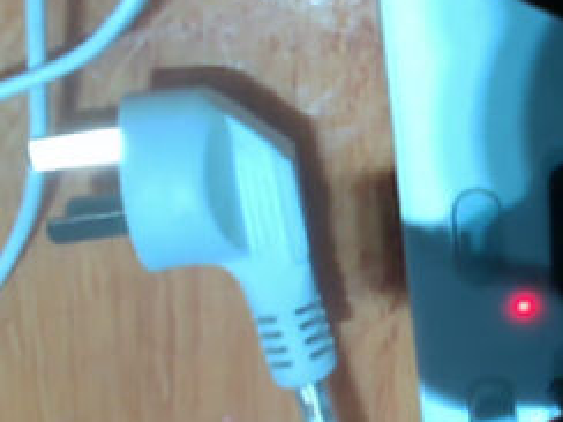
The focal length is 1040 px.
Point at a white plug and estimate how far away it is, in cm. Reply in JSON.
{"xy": [206, 208], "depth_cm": 20.1}
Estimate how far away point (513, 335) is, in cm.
21.3
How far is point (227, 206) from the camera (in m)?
0.204
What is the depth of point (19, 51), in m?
0.222
